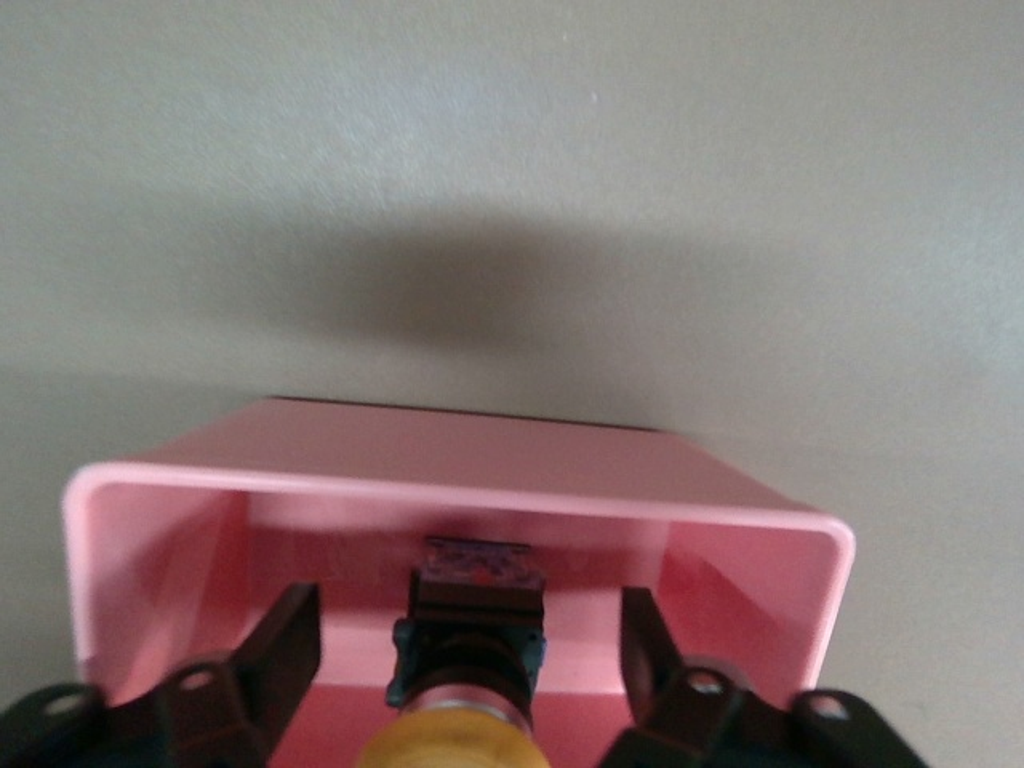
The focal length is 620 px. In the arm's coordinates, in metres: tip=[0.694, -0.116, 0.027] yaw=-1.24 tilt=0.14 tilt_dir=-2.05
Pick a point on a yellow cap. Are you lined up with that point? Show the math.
Yellow cap: at (456, 736)
Going straight down, the gripper lands at: (470, 556)
Error right in the image ≈ -0.006 m
Error up in the image ≈ 0.006 m, ignoring height (the point only appears below the landing spot because of the viewpoint)
Image right, in the arm's axes = (cos(yaw), sin(yaw)) = (cos(-1.24), sin(-1.24)) = (0.325, -0.946)
Image up, in the arm's axes = (-sin(yaw), cos(yaw)) = (0.946, 0.325)
Move = error right × image right + error up × image up = -0.006 × (0.325, -0.946) + 0.006 × (0.946, 0.325) = (0.004, 0.008) m
New position = tip + move = (0.694, -0.116) + (0.004, 0.008) = (0.698, -0.108) m
Length of the move = √(0.004² + 0.008²) = 0.009 m
Lined up (within 0.02 m)? 0.009 < 0.02, so yes
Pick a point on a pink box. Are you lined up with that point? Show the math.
Pink box: at (189, 532)
Going straight down, the gripper lands at: (470, 556)
Error right in the image ≈ -0.067 m
Error up in the image ≈ 0.030 m
Image right, in the arm's axes = (cos(yaw), sin(yaw)) = (cos(-1.24), sin(-1.24)) = (0.325, -0.946)
Image up, in the arm's axes = (-sin(yaw), cos(yaw)) = (0.946, 0.325)
Move = error right × image right + error up × image up = -0.067 × (0.325, -0.946) + 0.030 × (0.946, 0.325) = (0.007, 0.073) m
New position = tip + move = (0.694, -0.116) + (0.007, 0.073) = (0.701, -0.043) m
Length of the move = √(0.007² + 0.073²) = 0.073 m
Lined up (within 0.02 m)? 0.073 ≥ 0.02, so no
